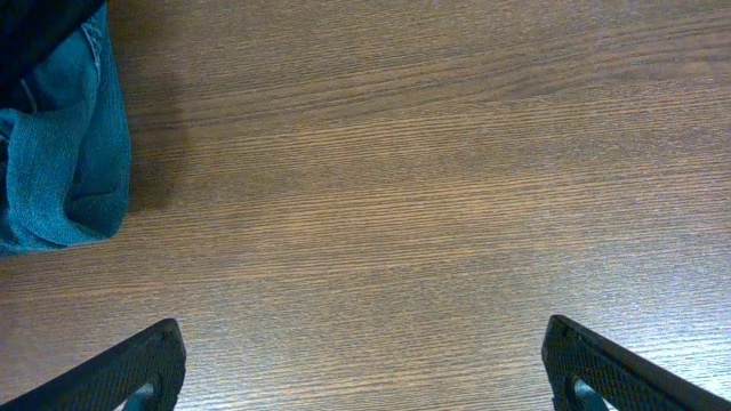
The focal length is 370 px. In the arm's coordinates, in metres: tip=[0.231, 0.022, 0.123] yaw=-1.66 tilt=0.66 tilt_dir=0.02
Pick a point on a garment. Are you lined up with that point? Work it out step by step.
Garment: pixel (64, 135)
Spot straight below the gripper: (382, 305)
Offset right in the image ≈ -0.172 m
Offset up in the image ≈ 0.091 m
Image right, in the arm's axes = (cos(yaw), sin(yaw)) = (cos(-1.66), sin(-1.66)) = (-0.089, -0.996)
Image up, in the arm's axes = (-sin(yaw), cos(yaw)) = (0.996, -0.089)
Move = offset right × image right + offset up × image up = -0.172 × (-0.089, -0.996) + 0.091 × (0.996, -0.089) = (0.106, 0.163) m
New position = tip + move = (0.231, 0.022) + (0.106, 0.163) = (0.337, 0.185) m
Length of the move = √(0.106² + 0.163²) = 0.194 m
Lined up (within 0.02 m)? 0.194 ≥ 0.02, so no
